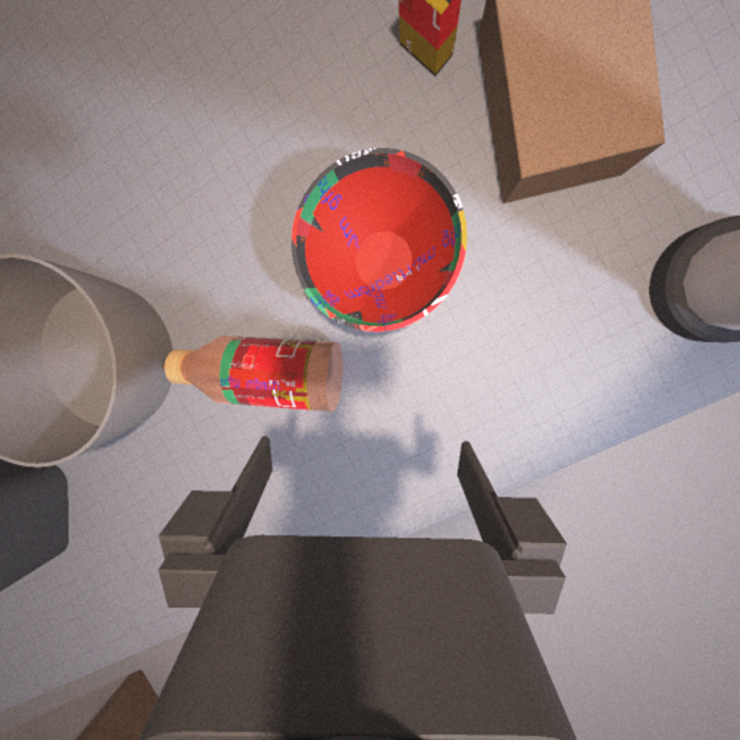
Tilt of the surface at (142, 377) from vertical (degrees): 7 degrees
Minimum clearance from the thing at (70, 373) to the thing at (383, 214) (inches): 6 inches
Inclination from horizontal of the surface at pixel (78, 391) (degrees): 0 degrees
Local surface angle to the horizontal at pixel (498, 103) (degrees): 90 degrees
